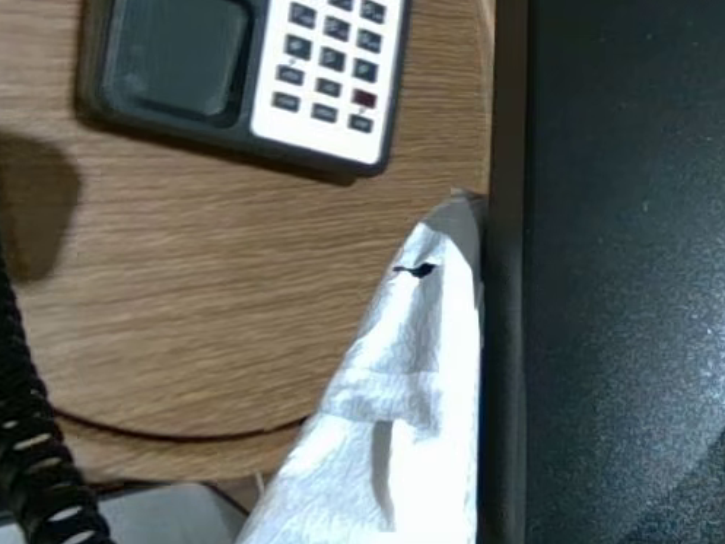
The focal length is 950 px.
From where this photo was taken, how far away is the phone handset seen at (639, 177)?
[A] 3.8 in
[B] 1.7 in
A
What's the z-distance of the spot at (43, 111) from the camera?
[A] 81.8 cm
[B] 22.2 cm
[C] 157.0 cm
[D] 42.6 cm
D
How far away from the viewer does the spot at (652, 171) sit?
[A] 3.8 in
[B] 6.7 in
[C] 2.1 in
A
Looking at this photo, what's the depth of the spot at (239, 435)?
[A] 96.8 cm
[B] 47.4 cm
B
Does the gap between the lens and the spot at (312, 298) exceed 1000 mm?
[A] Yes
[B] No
B
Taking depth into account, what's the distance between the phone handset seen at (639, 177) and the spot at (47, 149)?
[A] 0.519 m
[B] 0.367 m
B
